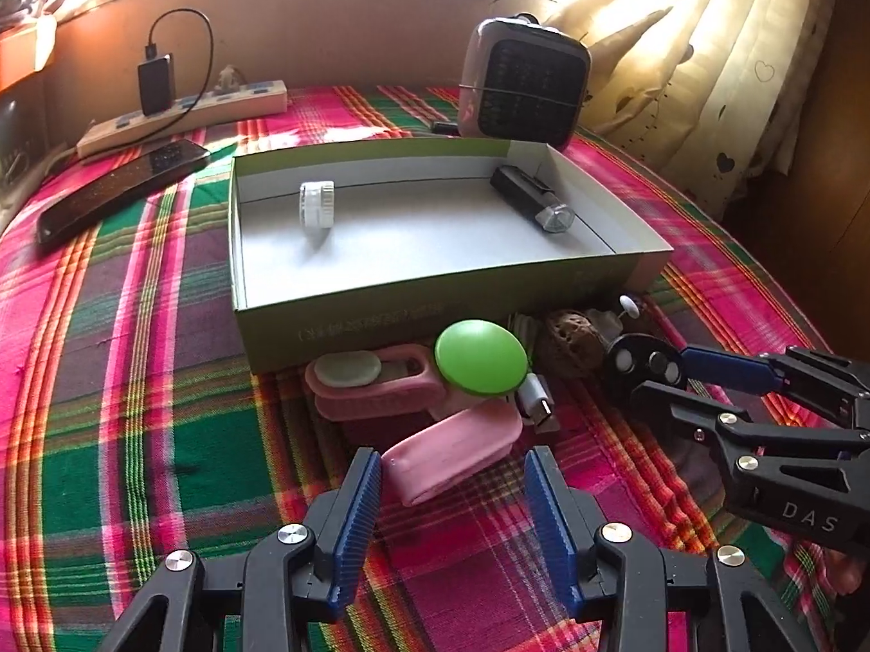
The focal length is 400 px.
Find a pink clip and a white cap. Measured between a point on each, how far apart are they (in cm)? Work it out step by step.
Pink clip: pixel (414, 393), depth ≈ 13.4 cm
White cap: pixel (314, 196), depth ≈ 19.1 cm
Difference in the image plane ≈ 11.5 cm
Depth difference = 19.1 - 13.4 = 5.7 cm
Total distance = √(difference in the image plane² + depth difference²) = √(11.5² + 5.7²) = 12.8 cm
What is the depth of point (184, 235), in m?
0.193
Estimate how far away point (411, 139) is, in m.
0.239
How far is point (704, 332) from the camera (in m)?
0.227
